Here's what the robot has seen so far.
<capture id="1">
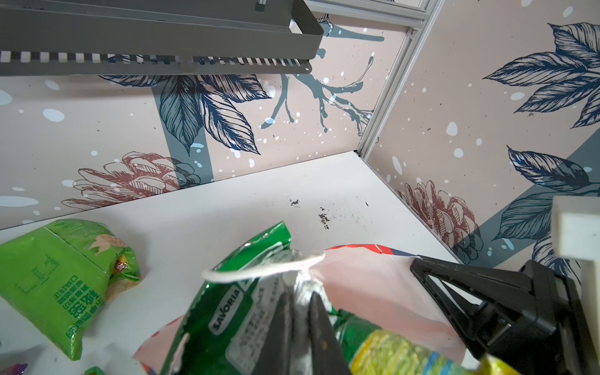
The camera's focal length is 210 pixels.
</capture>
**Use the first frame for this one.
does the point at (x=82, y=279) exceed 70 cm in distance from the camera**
no

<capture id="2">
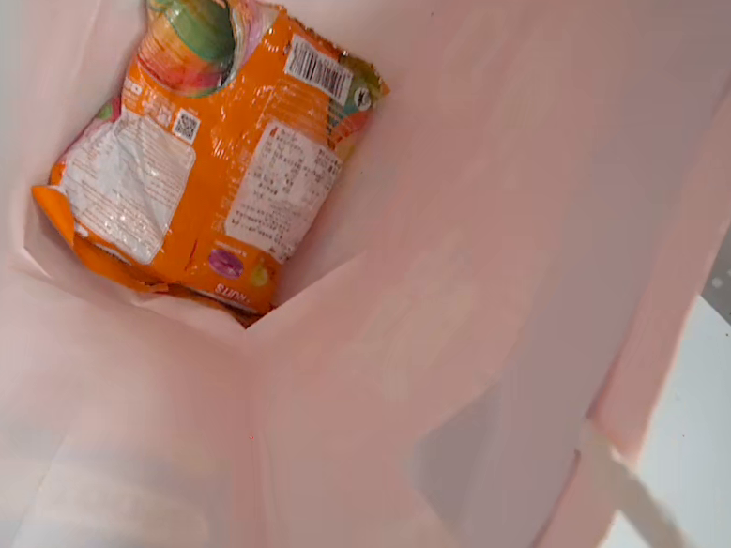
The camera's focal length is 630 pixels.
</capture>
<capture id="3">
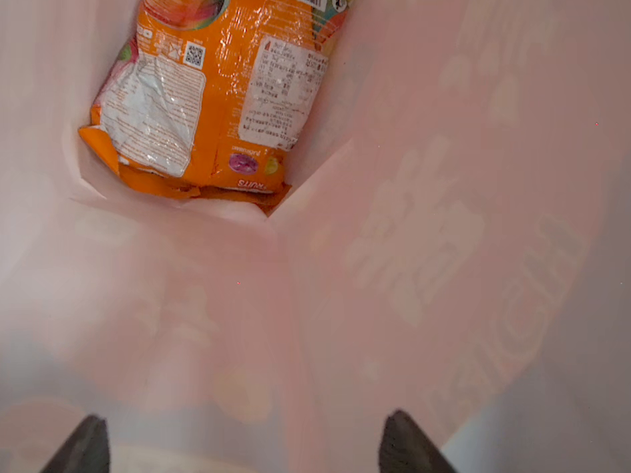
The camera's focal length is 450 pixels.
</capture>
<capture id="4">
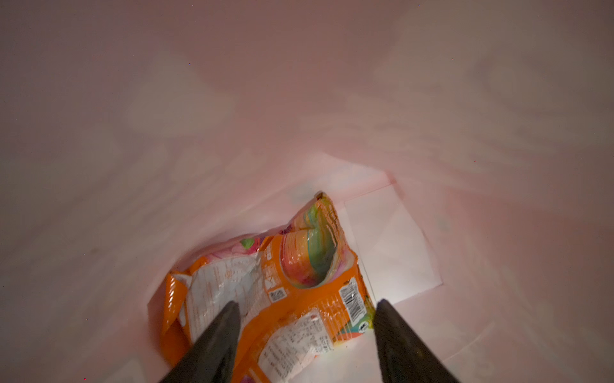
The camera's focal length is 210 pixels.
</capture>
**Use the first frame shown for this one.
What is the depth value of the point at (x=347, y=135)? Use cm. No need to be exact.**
77

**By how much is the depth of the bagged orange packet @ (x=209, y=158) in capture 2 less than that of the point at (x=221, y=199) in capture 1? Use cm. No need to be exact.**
27

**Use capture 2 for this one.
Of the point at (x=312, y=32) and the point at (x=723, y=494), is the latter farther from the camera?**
yes

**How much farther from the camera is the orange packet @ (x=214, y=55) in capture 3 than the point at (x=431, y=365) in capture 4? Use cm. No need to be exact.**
19

